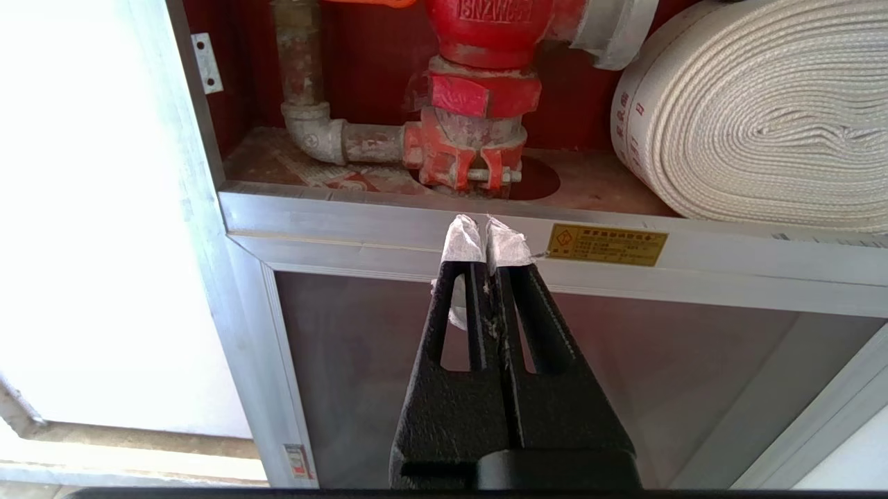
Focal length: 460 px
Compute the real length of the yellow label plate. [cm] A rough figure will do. approx. 10 cm
